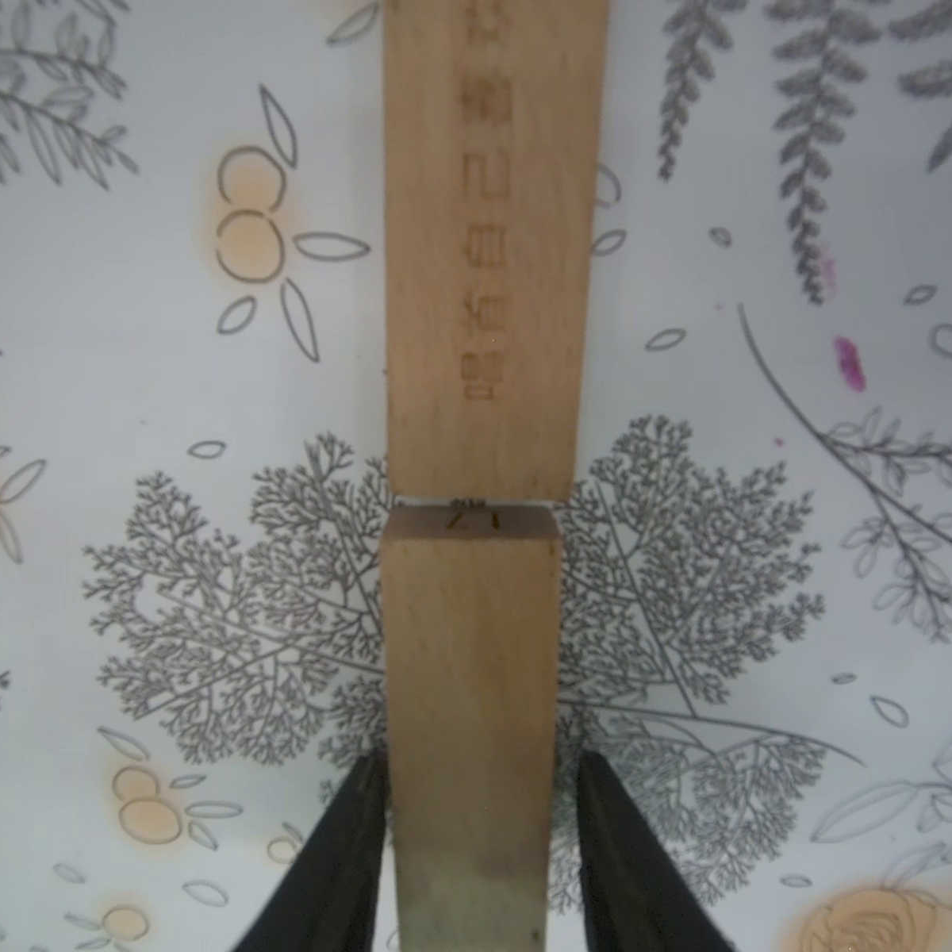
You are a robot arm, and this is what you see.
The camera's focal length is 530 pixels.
In gripper coordinates, the offset from the fingertips to the plain wooden bar @ (468,563) is 0.1 cm to the left, 4.6 cm up and 0.2 cm back.
